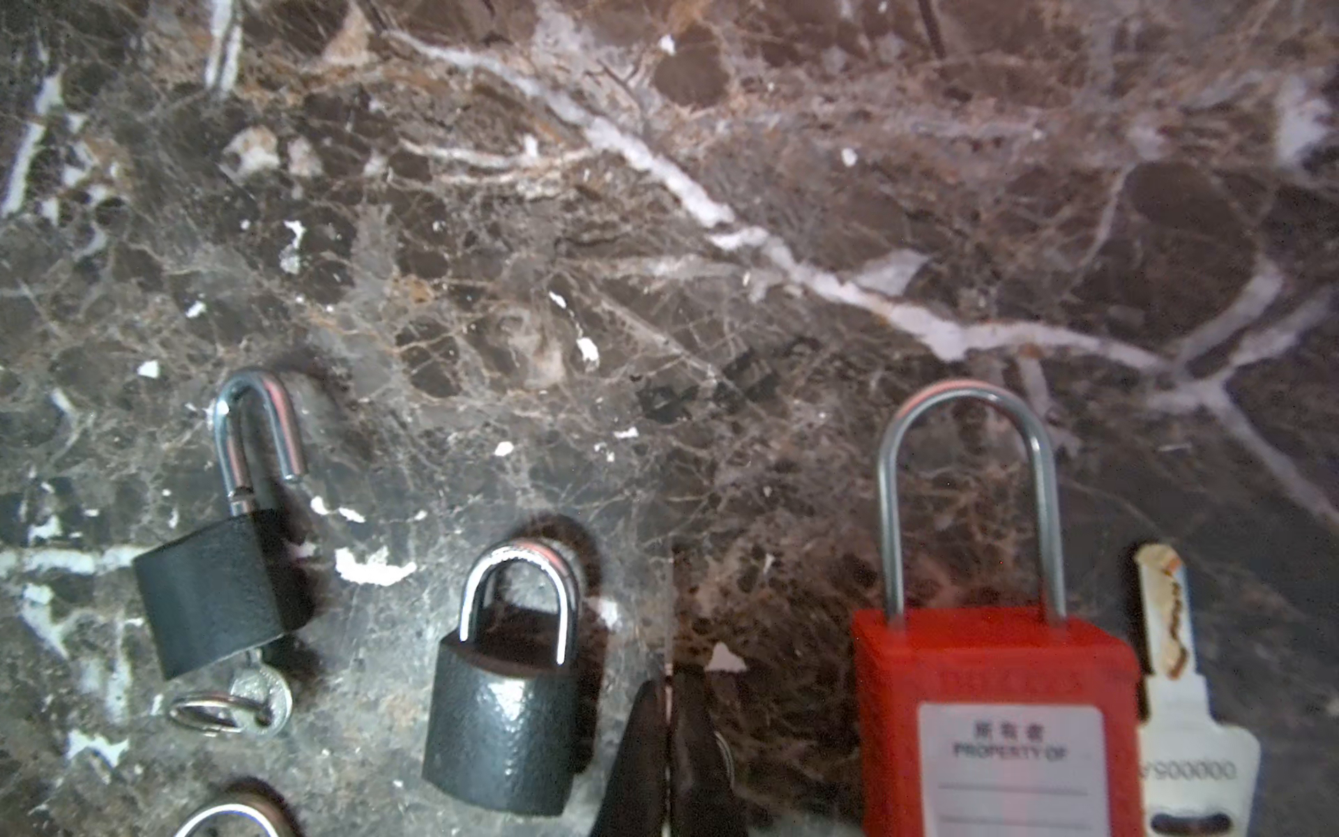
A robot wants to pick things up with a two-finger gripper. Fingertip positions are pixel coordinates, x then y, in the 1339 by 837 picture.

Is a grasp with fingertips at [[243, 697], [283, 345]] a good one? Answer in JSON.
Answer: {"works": false, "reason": "blocked"}

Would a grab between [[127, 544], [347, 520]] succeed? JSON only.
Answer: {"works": true}

